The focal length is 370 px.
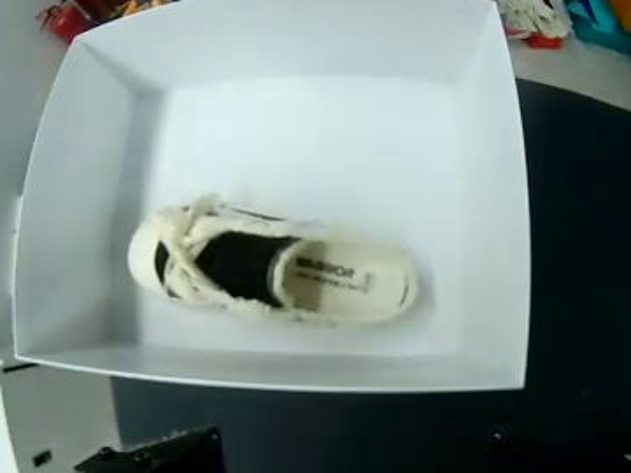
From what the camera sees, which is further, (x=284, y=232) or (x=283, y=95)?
(x=283, y=95)

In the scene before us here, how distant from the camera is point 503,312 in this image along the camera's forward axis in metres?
0.22

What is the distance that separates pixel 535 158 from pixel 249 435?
1.367 feet

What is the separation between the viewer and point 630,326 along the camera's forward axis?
30.2cm

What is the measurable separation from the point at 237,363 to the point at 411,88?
1.049 feet

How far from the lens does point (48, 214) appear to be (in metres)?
0.27

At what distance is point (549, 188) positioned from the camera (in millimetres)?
340

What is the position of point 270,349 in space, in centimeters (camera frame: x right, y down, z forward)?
(-4.3, 10.5, 33.5)

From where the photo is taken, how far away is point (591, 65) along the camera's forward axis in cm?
118.7

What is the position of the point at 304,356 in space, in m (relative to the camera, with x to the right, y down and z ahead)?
(-0.011, 0.108, 0.323)

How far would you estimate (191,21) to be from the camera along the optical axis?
0.935 feet

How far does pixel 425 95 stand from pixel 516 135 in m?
0.18

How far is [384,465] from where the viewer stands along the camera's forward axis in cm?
30.5

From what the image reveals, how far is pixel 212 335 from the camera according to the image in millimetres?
343

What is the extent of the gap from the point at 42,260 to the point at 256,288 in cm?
20.2

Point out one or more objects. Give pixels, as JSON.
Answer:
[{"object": "white shoebox", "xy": [307, 360]}]

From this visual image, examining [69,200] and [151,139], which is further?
[151,139]

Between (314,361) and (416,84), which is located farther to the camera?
(416,84)
